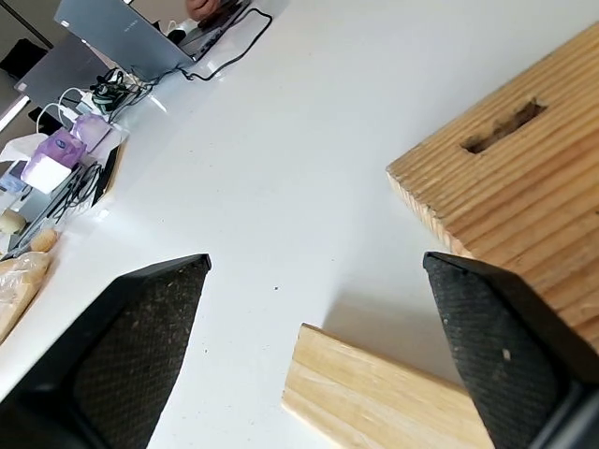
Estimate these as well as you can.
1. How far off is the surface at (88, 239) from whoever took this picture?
42.3 cm
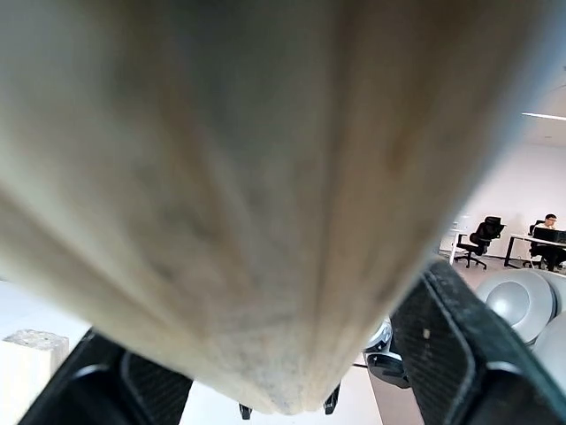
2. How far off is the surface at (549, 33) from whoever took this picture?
7.9 cm
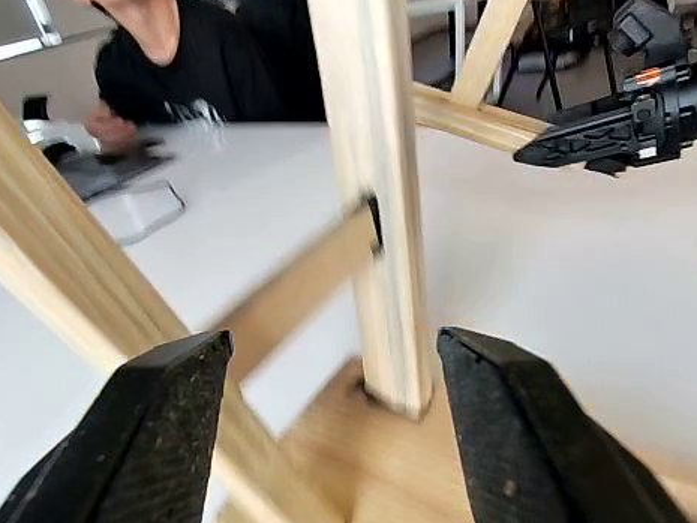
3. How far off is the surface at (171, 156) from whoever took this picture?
88.3 cm
